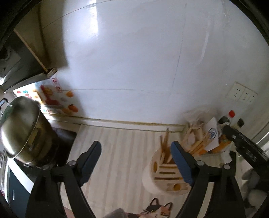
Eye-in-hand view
At what distance from the camera does the utensil holder at pixel [165, 177] appear? Tell me briefly.

About 19.5 cm from the camera.

Which is closer to where the photo was taken from, the spot at [113, 171] or the white packet at pixel [211, 132]? Answer in a sentence.

The closer one is the white packet at pixel [211, 132].

From the camera, how far is the spot at [62, 185]? Tell me briefly.

29.3 cm or so.

